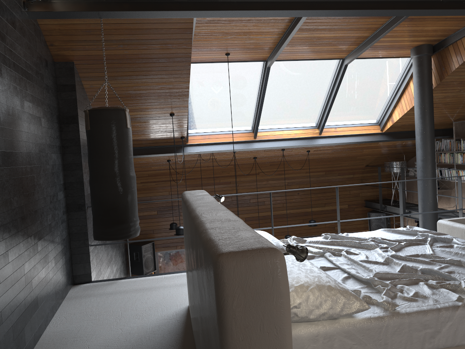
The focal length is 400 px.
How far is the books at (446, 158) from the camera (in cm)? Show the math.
Edge pixels: (437, 158), (453, 158)
Actual span ≈ 33.4 cm
Span in pixels = 453 − 437 = 16 px
Distance from the camera = focal length × actual span / span in pixels = 400 × 33.4 / 16 = 835.0 cm
